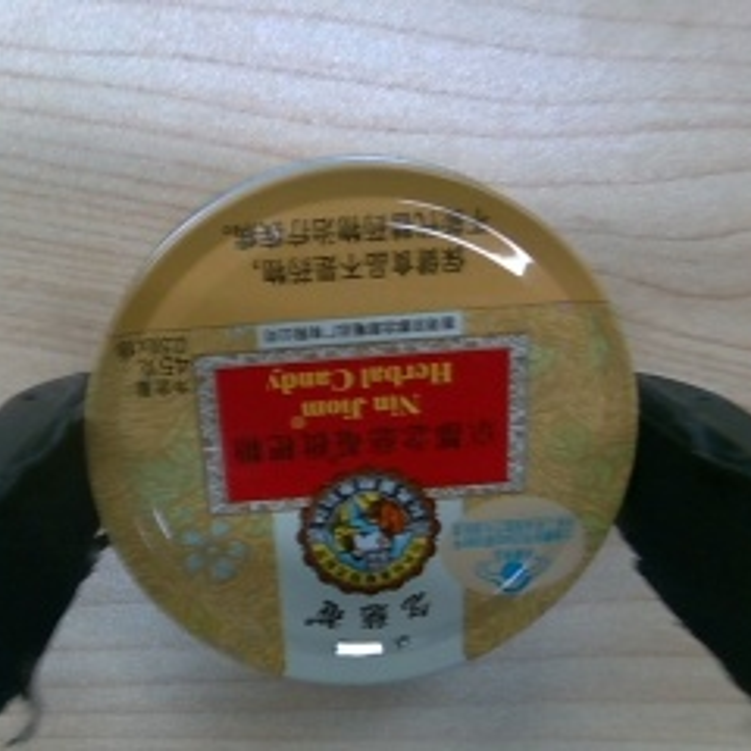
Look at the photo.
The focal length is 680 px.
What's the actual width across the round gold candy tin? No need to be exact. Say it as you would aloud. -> six centimetres
